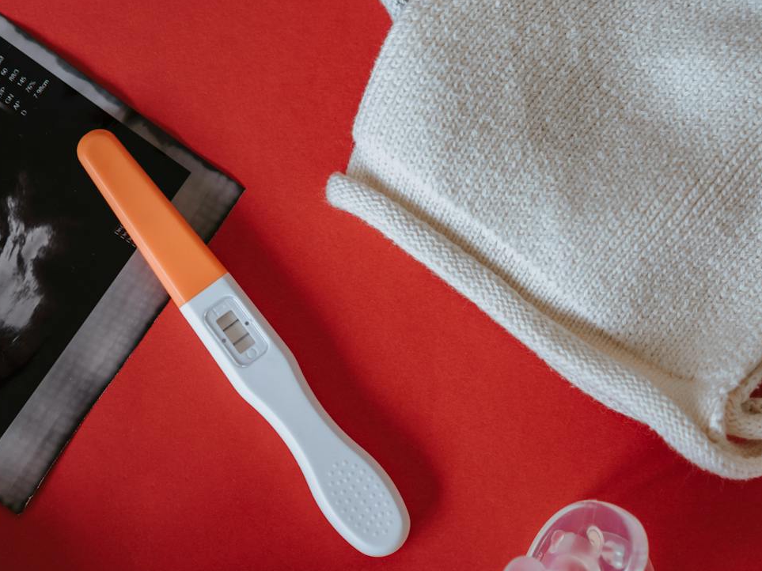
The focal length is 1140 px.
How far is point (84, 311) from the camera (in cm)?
31.5
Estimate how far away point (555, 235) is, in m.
0.29
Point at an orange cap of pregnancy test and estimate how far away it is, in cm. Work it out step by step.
Location: (149, 218)
Endpoints: (86, 134), (203, 288)
Size in pixels = √((203 - 86)² + (288 - 134)²) = 193 px
True size ≈ 5.2 cm
Distance from the camera = focal length × true size / size in pixels = 1140 × 5.2 / 193 = 30.7 cm
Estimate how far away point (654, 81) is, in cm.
29.8
